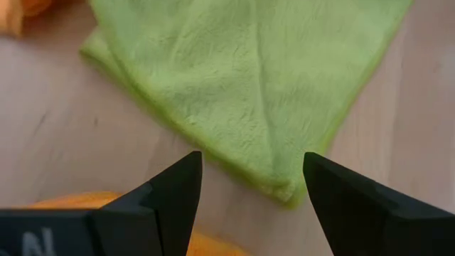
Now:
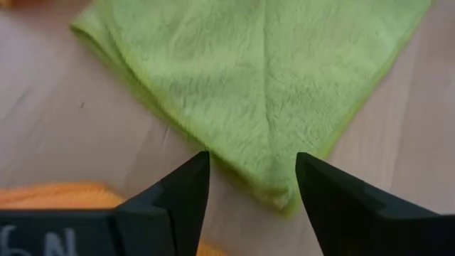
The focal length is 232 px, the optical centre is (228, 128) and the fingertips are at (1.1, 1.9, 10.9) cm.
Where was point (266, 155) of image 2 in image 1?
[268, 152]
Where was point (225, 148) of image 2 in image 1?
[229, 149]
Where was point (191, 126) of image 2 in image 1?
[196, 132]
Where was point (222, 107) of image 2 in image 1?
[224, 111]
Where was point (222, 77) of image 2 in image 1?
[222, 84]
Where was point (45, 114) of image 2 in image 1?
[63, 131]
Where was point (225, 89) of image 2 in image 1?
[225, 94]
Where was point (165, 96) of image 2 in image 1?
[170, 106]
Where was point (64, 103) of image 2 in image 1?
[79, 120]
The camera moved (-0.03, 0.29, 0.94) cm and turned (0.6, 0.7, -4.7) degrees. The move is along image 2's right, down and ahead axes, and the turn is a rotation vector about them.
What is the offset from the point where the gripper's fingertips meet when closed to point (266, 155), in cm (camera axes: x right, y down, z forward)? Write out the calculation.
In image 1: (268, 152)
Lens distortion: small
Without the rotation = (268, 152) rotated by (-0.6, -0.7, 4.7) degrees = (263, 157)
Shift in x = 263 - 266 = -3 px, too small to triangulate
Depth by eye ≈ 12.0 cm
Right of the camera = (x - centre x) × depth / focal length = (266 - 228) × 12.0 / 232 = 2.0 cm
Down from the camera = (y - centre y) × depth / focal length = (155 - 128) × 12.0 / 232 = 1.4 cm
Offset = (right, down, depth) - fingertips = (2.0, 1.4, 12.0) - (1.1, 1.9, 10.9) = (0.9, -0.5, 1.1) cm
Would the fingertips close on that exact spot? maybe
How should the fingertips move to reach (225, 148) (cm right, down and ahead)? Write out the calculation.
In image 1: (229, 149)
Lens distortion: small
Without the rotation = (229, 149) rotated by (-0.6, -0.7, 4.7) degrees = (224, 151)
Shift in y = 151 - 148 = 3 px, too small to triangulate
Depth by eye ≈ 11.4 cm
Right of the camera = (x - centre x) × depth / focal length = (225 - 228) × 11.4 / 232 = -0.1 cm
Down from the camera = (y - centre y) × depth / focal length = (148 - 128) × 11.4 / 232 = 1.0 cm
Offset = (right, down, depth) - fingertips = (-0.1, 1.0, 11.4) - (1.1, 1.9, 10.9) = (-1.2, -0.9, 0.5) cm
Would the fingertips close on that exact spot? maybe
